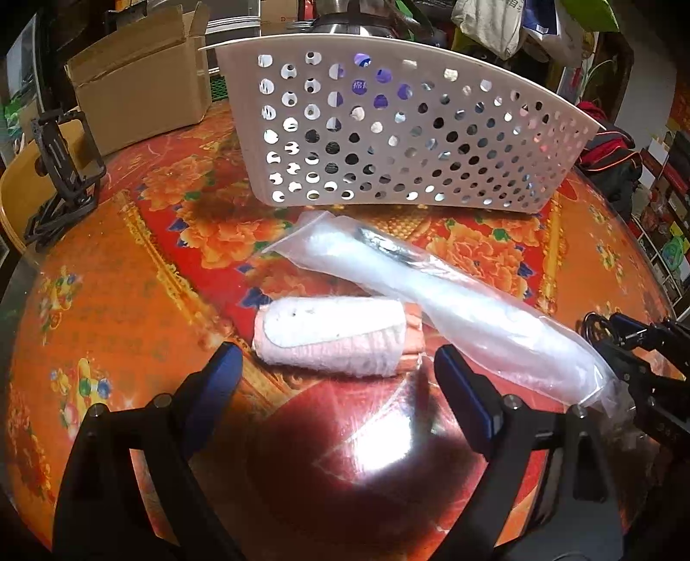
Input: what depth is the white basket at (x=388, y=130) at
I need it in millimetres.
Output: 129 millimetres.
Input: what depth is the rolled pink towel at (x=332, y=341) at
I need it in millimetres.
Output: 104 millimetres.
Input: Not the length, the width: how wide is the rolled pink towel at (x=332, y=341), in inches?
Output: I'd estimate 1.3 inches.
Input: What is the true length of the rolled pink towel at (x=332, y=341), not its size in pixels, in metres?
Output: 0.071 metres, roughly.
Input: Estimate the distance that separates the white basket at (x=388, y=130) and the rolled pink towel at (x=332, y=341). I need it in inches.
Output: They're about 4.4 inches apart.
